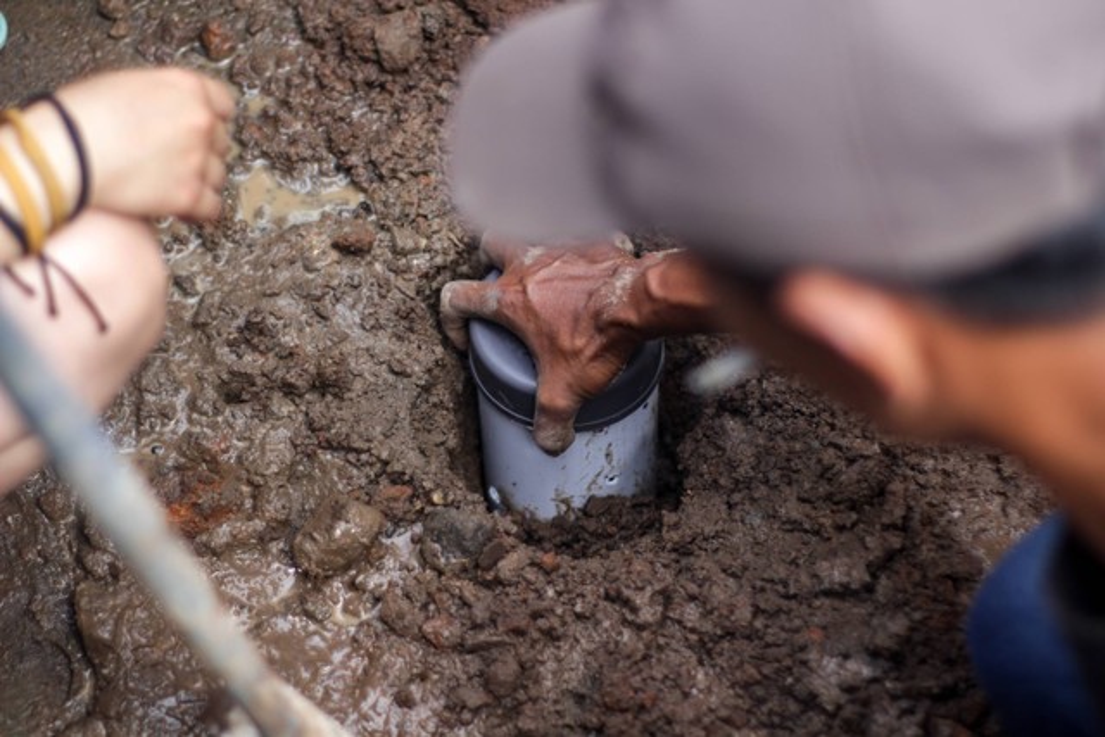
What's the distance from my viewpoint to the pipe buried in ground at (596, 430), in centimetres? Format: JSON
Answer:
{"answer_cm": 115.7}
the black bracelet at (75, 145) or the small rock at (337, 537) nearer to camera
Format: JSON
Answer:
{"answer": "black bracelet"}
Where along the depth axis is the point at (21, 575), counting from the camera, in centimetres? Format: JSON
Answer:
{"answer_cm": 113.7}
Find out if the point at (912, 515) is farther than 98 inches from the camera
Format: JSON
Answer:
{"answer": false}
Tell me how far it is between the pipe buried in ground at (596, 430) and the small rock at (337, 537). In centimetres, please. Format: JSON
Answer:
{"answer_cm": 17.5}
